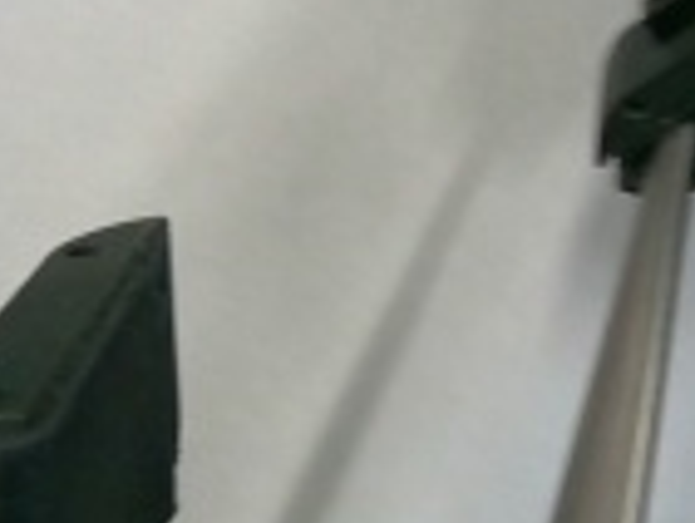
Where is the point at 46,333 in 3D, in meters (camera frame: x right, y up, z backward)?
(-0.022, -0.005, -0.079)

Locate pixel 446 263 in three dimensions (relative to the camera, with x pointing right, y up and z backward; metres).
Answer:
(0.018, 0.000, -0.192)

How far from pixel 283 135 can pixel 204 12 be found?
0.029 meters

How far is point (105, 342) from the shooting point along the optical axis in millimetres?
80

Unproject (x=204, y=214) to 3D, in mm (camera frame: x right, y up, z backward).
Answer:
(-25, 8, -188)

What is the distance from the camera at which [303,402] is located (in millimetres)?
181

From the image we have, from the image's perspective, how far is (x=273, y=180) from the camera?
19.2cm

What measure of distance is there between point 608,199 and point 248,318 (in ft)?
0.234

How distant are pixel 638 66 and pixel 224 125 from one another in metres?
0.075

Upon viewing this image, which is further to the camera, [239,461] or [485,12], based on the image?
[485,12]

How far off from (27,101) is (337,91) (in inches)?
2.19

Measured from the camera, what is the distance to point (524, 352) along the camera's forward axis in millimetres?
189

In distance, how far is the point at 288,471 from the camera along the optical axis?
177 mm

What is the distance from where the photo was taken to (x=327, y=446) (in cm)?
17.9

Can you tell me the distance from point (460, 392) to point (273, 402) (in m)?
0.032

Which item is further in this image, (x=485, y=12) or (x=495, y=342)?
(x=485, y=12)

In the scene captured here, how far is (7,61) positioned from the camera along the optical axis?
0.191 meters

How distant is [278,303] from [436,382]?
1.19 inches

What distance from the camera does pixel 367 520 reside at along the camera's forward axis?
17.6 centimetres

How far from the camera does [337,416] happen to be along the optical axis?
0.181m
